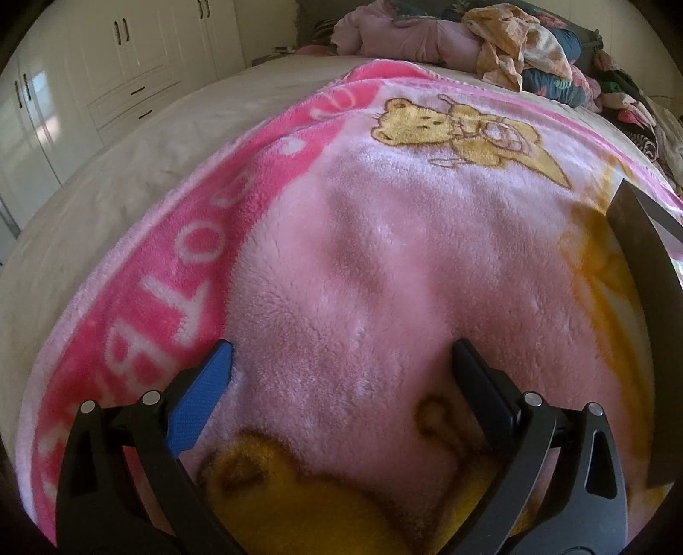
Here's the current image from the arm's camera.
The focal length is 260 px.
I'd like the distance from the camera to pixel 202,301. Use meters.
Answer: 0.11 m.
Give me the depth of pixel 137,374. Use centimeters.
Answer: 9 cm.
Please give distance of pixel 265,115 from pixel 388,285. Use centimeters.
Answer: 35 cm.
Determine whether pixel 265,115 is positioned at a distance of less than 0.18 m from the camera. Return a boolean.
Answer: False
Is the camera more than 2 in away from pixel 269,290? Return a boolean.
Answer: True
